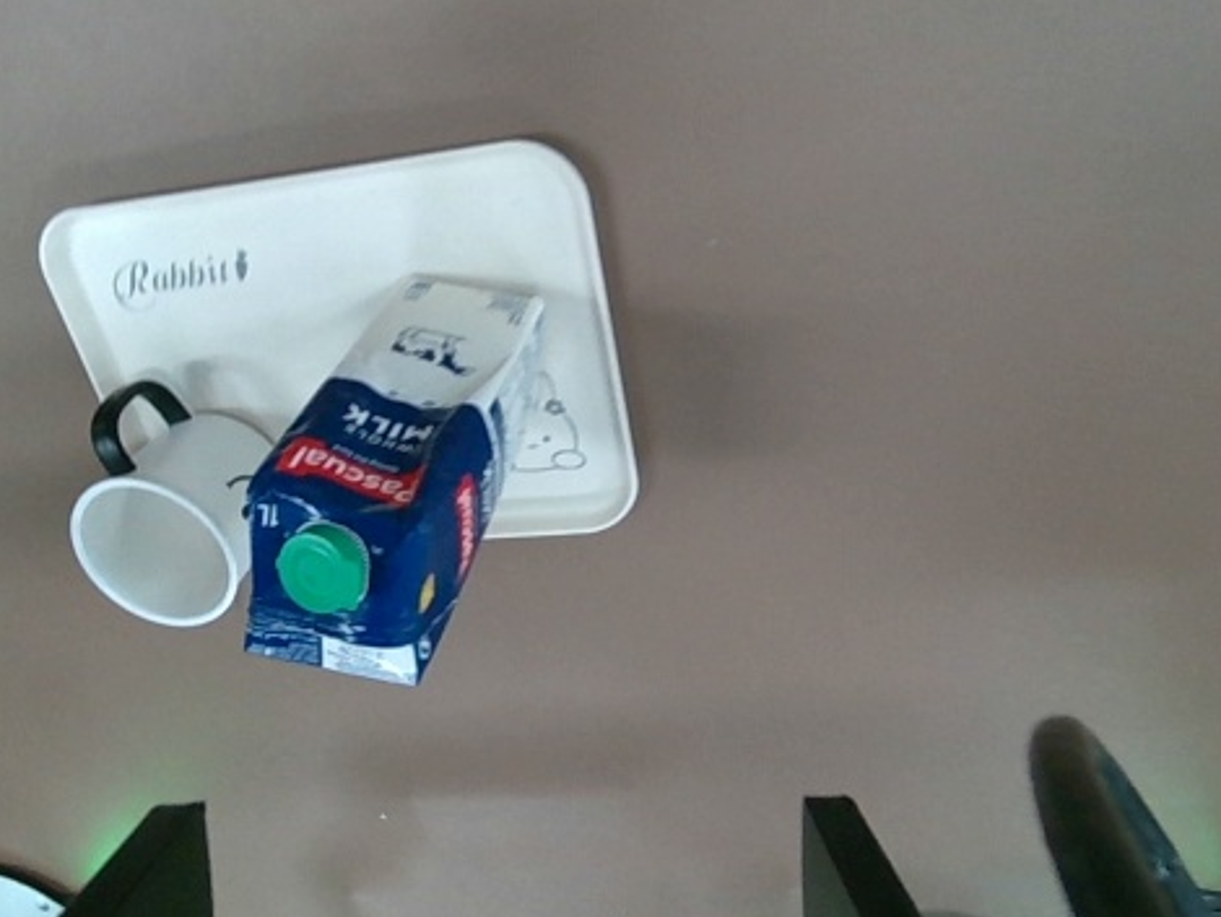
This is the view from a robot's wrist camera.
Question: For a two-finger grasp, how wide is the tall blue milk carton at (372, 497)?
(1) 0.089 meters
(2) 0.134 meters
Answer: (1)

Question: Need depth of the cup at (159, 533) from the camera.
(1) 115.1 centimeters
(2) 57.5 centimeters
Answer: (2)

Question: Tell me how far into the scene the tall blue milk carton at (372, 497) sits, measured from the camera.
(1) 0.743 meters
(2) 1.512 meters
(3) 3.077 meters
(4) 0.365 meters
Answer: (4)

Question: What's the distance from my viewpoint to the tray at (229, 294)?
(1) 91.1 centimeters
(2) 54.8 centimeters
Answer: (2)

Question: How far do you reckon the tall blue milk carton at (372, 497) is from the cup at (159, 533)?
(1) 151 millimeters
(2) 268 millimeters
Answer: (2)

